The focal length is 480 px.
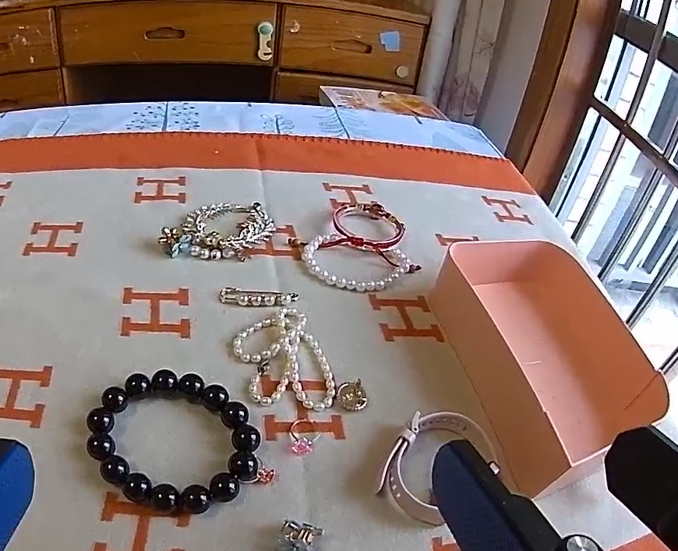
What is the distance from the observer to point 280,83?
104.5 centimetres

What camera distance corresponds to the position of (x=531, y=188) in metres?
0.541

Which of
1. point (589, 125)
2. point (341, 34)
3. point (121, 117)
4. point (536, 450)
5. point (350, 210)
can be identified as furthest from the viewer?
point (341, 34)

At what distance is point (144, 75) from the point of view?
0.998 m

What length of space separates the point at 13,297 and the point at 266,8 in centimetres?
88.1

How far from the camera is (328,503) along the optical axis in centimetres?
22.9

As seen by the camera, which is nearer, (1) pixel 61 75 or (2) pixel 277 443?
(2) pixel 277 443

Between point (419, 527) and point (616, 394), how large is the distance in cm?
19.8

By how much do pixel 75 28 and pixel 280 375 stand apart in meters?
0.997

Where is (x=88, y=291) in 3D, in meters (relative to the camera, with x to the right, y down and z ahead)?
(-0.172, 0.010, 0.298)

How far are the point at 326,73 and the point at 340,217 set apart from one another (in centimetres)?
75.6

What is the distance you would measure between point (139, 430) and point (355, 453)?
121 millimetres

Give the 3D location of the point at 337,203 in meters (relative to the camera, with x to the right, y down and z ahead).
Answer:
(-0.001, -0.064, 0.430)

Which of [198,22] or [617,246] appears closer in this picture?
[617,246]

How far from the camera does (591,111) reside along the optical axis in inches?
33.52

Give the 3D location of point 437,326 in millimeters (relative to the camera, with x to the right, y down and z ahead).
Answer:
(72, 35, 342)

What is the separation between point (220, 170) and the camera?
1.442ft

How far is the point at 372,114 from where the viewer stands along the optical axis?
2.007 ft

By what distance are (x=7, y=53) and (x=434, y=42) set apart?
0.991 metres

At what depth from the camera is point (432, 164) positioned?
0.527 metres

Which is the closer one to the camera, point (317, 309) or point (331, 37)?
point (317, 309)

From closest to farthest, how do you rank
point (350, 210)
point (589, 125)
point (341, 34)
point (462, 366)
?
1. point (462, 366)
2. point (350, 210)
3. point (589, 125)
4. point (341, 34)

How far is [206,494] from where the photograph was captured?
20.9cm
